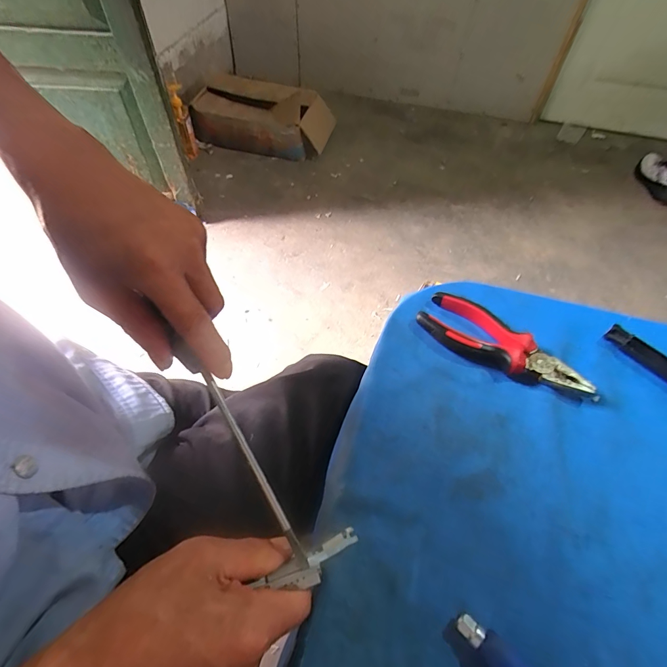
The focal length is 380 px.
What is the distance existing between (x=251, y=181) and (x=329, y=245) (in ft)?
1.79

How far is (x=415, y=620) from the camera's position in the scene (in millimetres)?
246

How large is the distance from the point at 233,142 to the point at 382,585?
1.75 meters

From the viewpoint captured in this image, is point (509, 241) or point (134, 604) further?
point (509, 241)

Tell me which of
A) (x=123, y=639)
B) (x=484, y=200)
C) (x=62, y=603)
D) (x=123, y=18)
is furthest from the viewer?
(x=484, y=200)

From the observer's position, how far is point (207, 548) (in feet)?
0.76

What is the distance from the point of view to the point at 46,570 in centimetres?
25.7

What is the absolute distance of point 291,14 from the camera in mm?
1832

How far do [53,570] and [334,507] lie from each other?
193mm

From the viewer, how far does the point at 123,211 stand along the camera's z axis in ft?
0.71

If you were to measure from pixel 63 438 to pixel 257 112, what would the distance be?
1704 mm

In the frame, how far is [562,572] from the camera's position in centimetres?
26.4

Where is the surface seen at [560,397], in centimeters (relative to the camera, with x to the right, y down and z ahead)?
(20.0, 5.6, 33.9)

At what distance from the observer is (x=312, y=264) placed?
132.2cm

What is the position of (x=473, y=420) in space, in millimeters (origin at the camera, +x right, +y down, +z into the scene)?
(119, 74, 326)

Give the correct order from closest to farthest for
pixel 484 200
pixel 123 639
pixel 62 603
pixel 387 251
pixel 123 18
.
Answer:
pixel 123 639 < pixel 62 603 < pixel 123 18 < pixel 387 251 < pixel 484 200

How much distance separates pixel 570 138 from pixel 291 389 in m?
2.05

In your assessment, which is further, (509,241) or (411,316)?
(509,241)

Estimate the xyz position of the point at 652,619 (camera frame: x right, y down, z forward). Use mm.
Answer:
(207, 186, 249)

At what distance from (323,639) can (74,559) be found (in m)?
0.18

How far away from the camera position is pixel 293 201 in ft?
5.09

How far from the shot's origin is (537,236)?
4.498 feet
